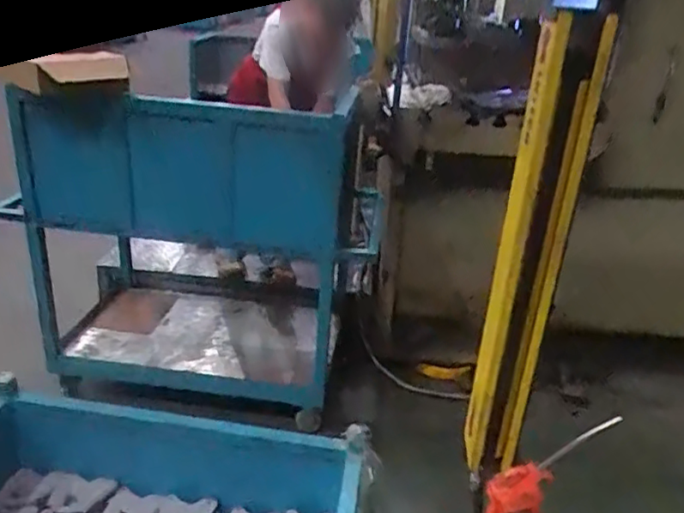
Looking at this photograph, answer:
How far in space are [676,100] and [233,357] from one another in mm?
2045

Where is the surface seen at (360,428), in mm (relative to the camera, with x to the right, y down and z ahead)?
(48, 435, 1527)

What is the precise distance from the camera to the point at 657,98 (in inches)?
96.68

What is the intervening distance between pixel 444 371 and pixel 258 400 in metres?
0.776

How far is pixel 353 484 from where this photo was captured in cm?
144.8

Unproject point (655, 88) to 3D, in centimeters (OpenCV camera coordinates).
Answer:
(124.8, -66.8, 243.4)

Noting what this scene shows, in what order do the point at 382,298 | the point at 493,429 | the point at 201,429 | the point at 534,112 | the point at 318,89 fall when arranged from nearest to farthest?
the point at 534,112, the point at 493,429, the point at 201,429, the point at 318,89, the point at 382,298

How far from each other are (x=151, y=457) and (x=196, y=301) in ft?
3.497

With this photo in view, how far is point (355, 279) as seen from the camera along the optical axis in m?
2.861

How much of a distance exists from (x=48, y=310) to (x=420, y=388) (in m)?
1.484

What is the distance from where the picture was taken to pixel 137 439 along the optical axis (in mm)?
1604

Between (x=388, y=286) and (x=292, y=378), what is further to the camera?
(x=388, y=286)

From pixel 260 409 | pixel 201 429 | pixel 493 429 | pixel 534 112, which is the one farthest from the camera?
pixel 260 409

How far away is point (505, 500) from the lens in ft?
2.182

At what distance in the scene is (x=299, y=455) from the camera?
1.552 metres

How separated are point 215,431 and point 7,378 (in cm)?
58.4

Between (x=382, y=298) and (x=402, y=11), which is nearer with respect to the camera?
(x=402, y=11)

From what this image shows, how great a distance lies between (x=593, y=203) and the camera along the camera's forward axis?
2636 millimetres

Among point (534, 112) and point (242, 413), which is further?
point (242, 413)

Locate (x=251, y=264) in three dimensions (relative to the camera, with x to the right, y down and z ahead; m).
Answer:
(-0.430, 0.039, 2.893)

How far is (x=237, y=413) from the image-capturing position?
7.082ft

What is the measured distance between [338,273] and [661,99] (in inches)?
57.98

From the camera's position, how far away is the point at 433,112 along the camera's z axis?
2512mm
